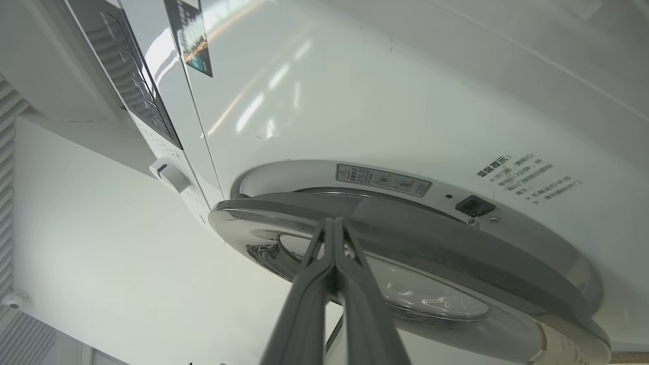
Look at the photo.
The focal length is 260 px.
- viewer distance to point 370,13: 0.10 metres
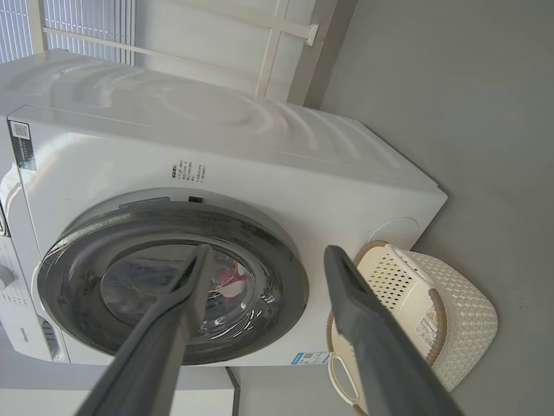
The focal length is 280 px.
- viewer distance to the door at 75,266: 0.41 metres
